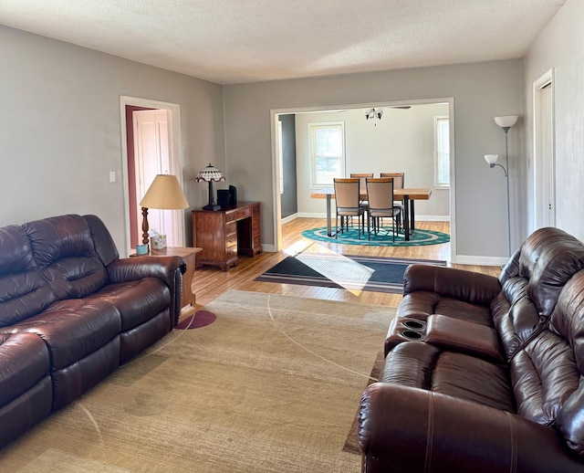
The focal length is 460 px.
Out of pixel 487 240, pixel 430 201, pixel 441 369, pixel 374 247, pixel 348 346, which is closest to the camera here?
pixel 441 369

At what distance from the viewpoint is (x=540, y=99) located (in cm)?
477

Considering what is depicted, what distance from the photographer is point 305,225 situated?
974 cm

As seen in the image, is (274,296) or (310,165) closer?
(274,296)

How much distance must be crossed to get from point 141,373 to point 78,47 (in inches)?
125

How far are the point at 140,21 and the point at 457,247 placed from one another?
15.1 feet

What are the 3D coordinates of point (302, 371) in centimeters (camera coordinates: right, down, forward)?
(7, 91, 308)

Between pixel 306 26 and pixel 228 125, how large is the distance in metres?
3.29

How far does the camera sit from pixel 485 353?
2227 mm

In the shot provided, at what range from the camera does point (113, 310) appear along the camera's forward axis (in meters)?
2.94

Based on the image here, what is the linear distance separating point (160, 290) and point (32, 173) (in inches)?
63.4

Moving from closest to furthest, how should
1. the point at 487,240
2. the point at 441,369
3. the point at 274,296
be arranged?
the point at 441,369 < the point at 274,296 < the point at 487,240

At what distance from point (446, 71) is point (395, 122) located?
4.10 m

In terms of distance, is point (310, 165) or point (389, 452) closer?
point (389, 452)

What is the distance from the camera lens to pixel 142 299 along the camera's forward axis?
3.23 metres

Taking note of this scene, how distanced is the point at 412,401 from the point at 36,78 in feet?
13.2

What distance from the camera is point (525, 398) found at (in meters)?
1.77

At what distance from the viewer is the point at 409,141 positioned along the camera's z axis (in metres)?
9.88

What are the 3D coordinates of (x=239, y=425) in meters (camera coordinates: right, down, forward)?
(-0.28, 1.02, 2.44)

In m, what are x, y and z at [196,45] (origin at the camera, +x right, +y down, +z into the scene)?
(-0.94, -1.88, 4.48)

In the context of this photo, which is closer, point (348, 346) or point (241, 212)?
point (348, 346)

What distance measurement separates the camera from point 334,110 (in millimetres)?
6445

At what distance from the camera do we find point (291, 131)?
34.7 feet
